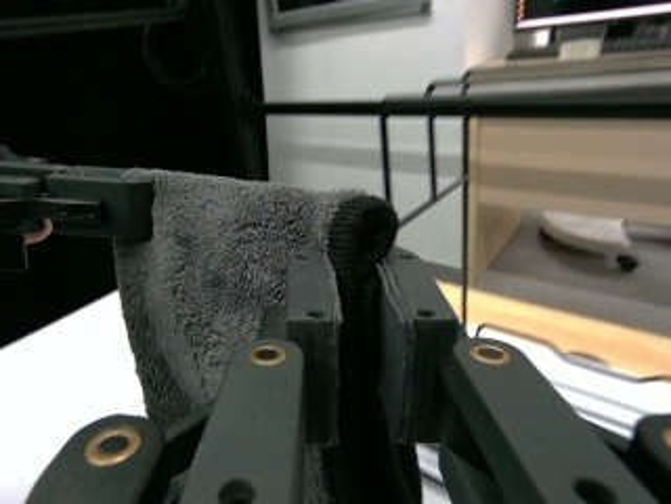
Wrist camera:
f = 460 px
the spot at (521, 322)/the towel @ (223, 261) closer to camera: the towel @ (223, 261)
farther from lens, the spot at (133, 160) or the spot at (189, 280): the spot at (133, 160)
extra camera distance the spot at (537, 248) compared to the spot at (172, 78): 0.38 m
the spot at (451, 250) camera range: 1.69 m
